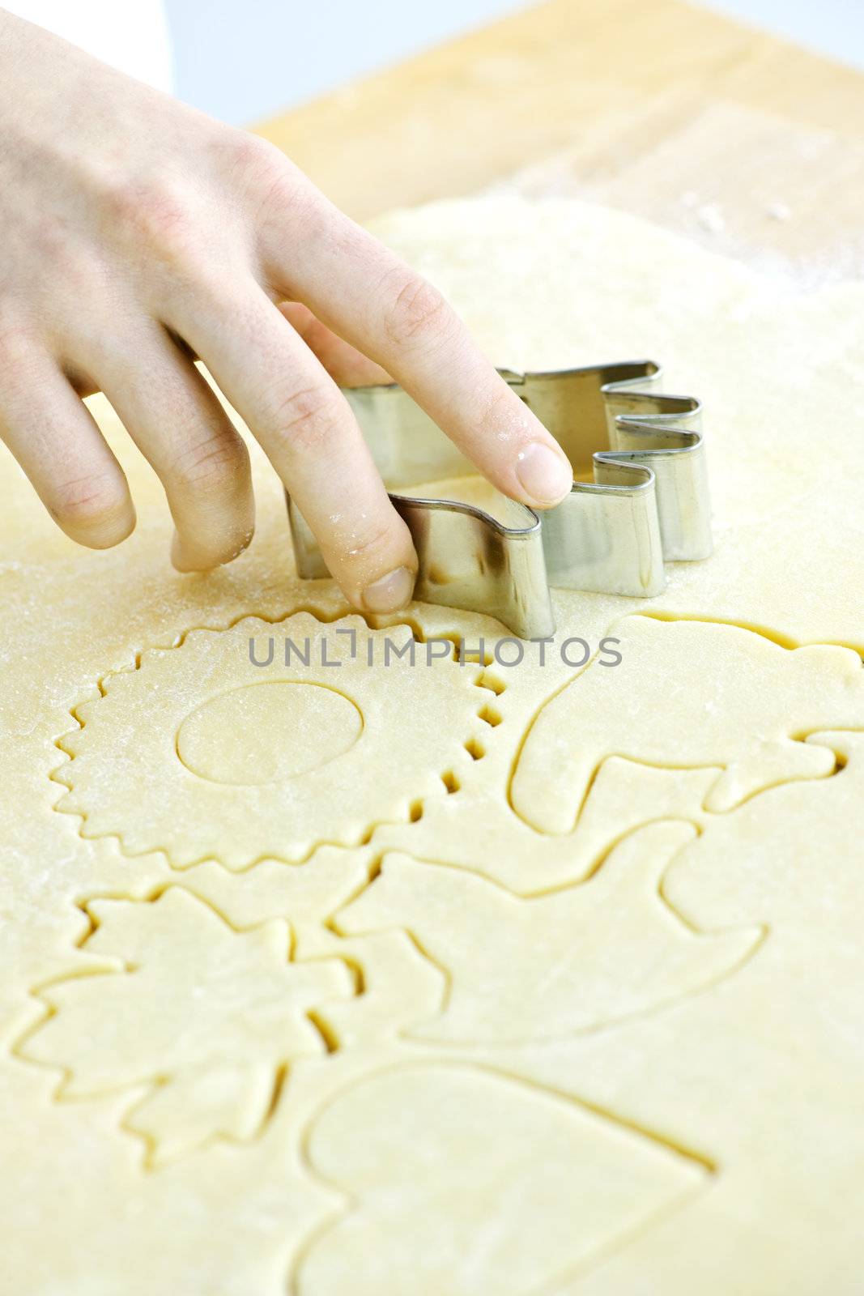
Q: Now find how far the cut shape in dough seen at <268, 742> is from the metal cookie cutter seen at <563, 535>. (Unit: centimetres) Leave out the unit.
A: 7.1
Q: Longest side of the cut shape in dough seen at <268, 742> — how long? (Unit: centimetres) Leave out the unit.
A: 8.1
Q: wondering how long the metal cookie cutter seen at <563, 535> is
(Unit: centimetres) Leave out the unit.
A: 8.1
